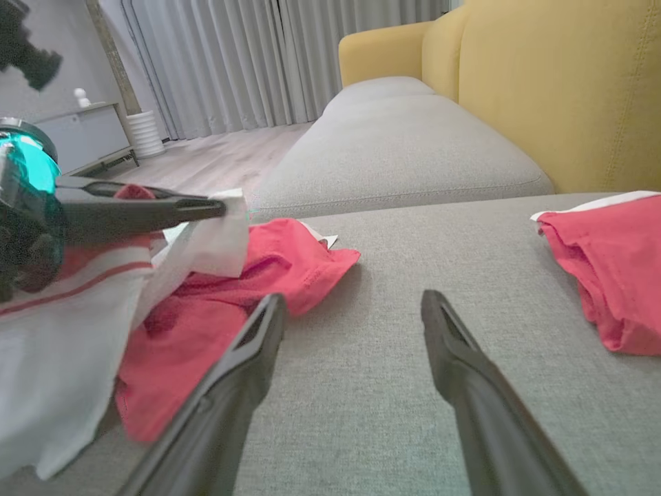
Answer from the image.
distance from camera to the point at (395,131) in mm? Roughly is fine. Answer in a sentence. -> As far as I can tell, the point at (395,131) is 802 mm from the camera.
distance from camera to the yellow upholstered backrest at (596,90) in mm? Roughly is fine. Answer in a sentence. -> As far as I can tell, the yellow upholstered backrest at (596,90) is 475 mm from the camera.
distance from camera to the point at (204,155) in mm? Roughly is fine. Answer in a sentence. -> As far as I can tell, the point at (204,155) is 2911 mm from the camera.
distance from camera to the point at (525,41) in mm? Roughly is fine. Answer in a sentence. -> As far as I can tell, the point at (525,41) is 713 mm from the camera.
